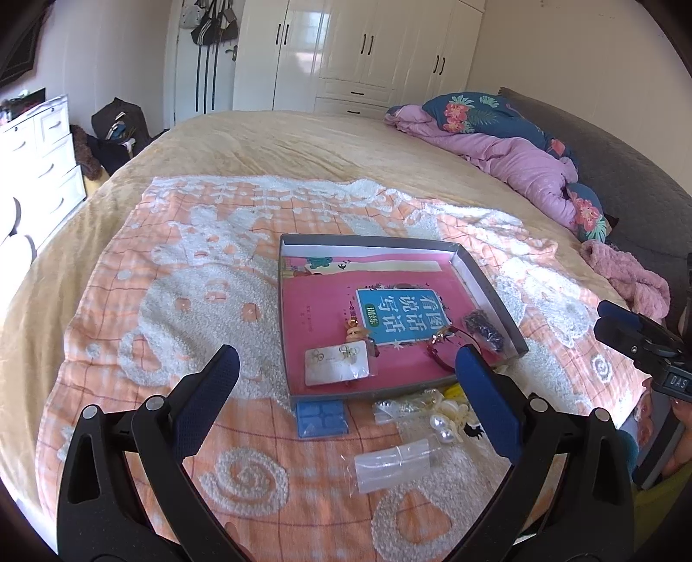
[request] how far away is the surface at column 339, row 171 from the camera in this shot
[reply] 68.6 centimetres
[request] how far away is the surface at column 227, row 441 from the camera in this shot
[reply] 18.2 centimetres
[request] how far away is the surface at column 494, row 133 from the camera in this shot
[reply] 103.5 centimetres
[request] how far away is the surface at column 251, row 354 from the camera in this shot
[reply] 26.0 centimetres
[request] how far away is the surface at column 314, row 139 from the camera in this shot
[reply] 91.5 centimetres
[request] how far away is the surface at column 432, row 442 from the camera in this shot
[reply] 21.7 centimetres
